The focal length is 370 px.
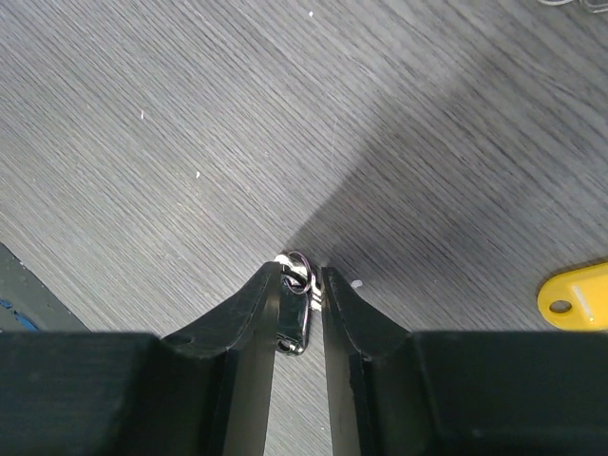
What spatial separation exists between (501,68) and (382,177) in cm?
4.5

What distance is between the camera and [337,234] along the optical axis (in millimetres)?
141

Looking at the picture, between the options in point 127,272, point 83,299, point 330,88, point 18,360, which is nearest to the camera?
point 18,360

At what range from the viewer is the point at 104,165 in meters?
0.180

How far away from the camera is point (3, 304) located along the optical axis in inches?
11.43

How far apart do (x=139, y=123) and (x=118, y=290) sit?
11.0cm

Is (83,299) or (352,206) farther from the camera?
(83,299)

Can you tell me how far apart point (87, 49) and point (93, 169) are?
0.185ft

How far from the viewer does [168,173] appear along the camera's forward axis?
0.164 m

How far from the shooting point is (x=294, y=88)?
0.410 ft

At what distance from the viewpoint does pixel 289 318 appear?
164 millimetres

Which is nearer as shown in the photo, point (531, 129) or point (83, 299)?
point (531, 129)

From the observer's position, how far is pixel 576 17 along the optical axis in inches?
3.49

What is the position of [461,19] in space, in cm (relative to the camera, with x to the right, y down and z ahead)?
(4.1, -5.5, 9.8)

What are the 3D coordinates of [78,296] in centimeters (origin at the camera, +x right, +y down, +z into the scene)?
(-15.0, 4.6, 24.4)

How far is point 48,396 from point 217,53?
0.414 ft

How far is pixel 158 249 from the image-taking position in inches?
7.45
